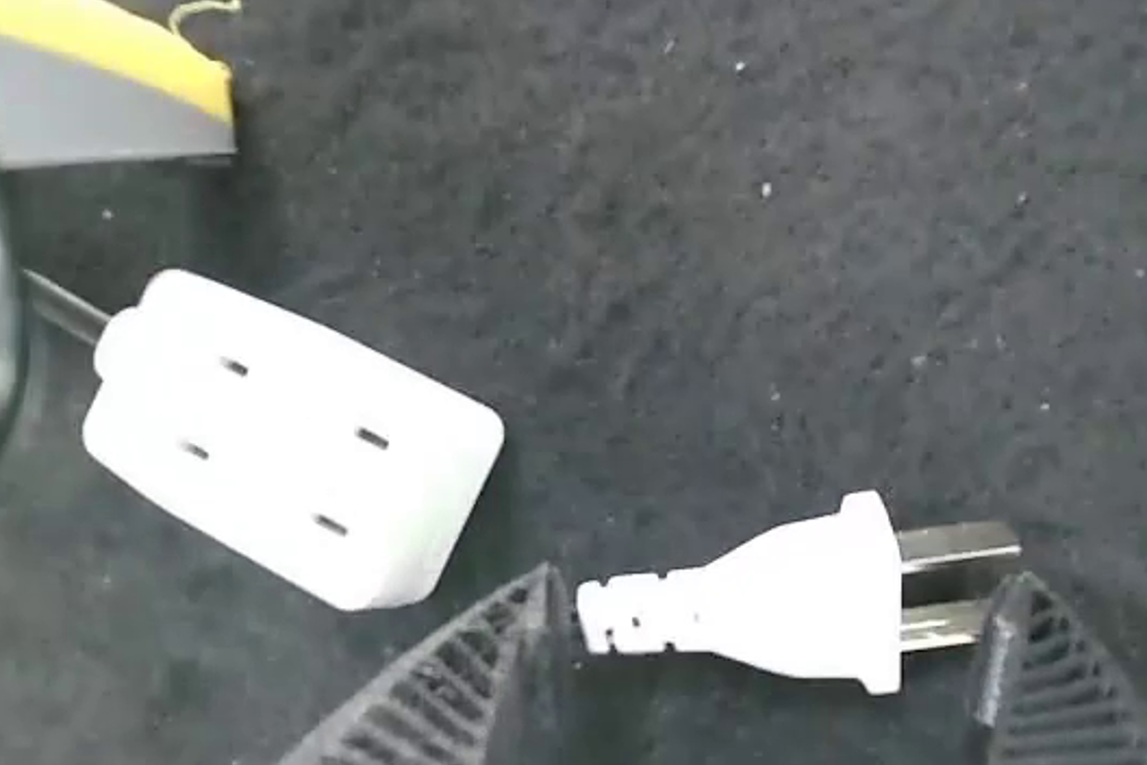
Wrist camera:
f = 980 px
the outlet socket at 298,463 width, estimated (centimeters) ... 3
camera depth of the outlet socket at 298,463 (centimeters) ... 12
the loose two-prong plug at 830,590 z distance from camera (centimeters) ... 12
